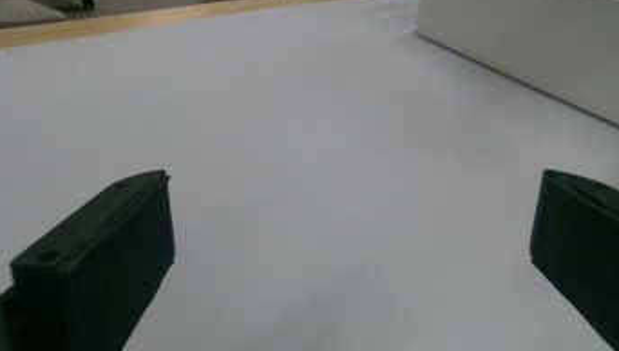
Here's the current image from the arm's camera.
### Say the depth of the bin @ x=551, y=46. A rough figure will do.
The depth is 35cm.

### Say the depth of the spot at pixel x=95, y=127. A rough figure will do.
The depth is 26cm.

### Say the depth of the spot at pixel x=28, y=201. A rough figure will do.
The depth is 21cm.

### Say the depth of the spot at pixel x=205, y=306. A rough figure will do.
The depth is 17cm.

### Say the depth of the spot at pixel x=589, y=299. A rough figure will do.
The depth is 8cm.

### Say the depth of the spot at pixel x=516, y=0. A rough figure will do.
The depth is 36cm.

